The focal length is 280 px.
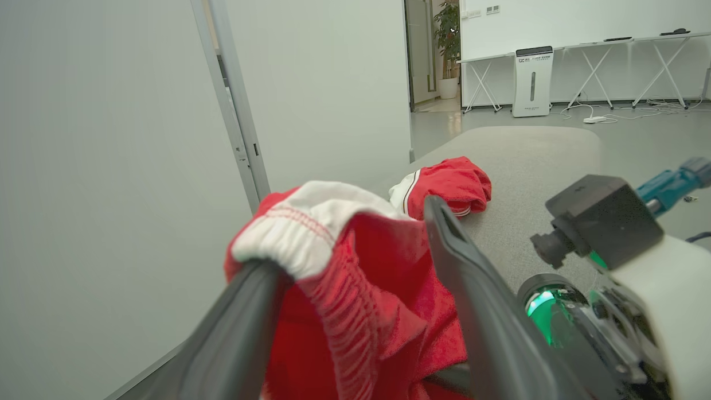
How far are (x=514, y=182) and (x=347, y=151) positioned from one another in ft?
2.120

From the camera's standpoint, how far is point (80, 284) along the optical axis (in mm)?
532

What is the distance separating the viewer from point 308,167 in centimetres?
96.4

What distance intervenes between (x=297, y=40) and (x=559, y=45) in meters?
3.183

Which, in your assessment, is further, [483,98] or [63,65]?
[483,98]

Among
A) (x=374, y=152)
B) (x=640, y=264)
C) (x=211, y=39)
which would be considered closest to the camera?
(x=640, y=264)

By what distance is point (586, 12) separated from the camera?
2501 mm

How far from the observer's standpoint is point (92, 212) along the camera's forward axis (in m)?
0.533

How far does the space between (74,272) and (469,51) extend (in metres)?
3.915

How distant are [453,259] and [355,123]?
1095mm

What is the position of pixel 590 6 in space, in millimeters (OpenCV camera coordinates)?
(2253, -1854, 2455)

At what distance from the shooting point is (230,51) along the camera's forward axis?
27.30 inches

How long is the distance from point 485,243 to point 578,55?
3.455 m

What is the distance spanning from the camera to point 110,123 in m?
0.533

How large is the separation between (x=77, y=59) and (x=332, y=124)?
69.3cm

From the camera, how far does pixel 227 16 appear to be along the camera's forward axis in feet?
2.205

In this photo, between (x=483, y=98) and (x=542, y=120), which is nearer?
(x=542, y=120)

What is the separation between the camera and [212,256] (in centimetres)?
74.1

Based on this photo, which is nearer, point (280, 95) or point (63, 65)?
point (63, 65)

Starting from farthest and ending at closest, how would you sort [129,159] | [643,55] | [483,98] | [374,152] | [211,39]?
1. [483,98]
2. [643,55]
3. [374,152]
4. [211,39]
5. [129,159]

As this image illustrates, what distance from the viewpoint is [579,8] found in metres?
2.515

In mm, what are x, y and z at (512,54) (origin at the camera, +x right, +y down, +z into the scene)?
(1735, -1597, 2959)

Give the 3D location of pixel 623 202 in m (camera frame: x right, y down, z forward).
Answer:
(0.103, 0.001, 0.102)
